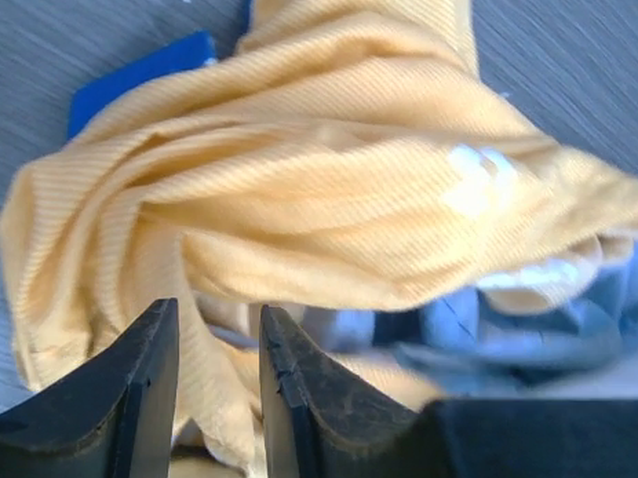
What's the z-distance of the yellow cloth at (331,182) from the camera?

~22.9 cm

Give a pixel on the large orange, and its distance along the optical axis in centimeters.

I don't see any large orange in this image.

